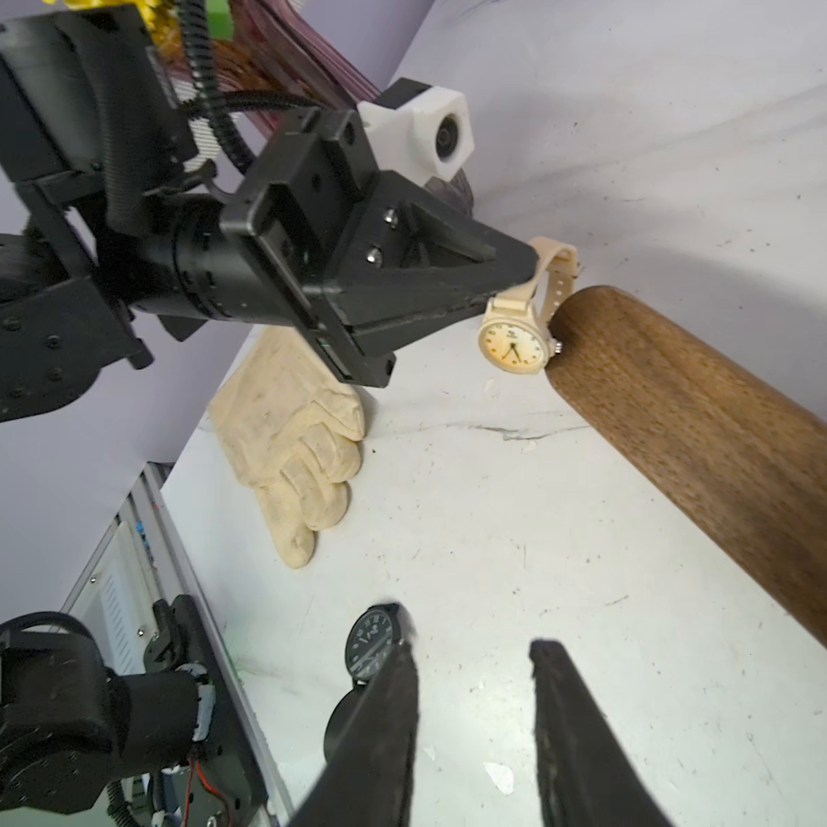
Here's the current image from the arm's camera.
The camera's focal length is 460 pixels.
Prompt: For horizontal centring in the photo, must the stand seen at (783, 486) travel left or right?
Response: Left

Prompt: In the photo, compared with the cream watch, is the stand seen at (783, 486) down or up?
Response: Down

Prompt: In the camera image, which side of the gripper is the cream watch on: left or right?
Response: Right

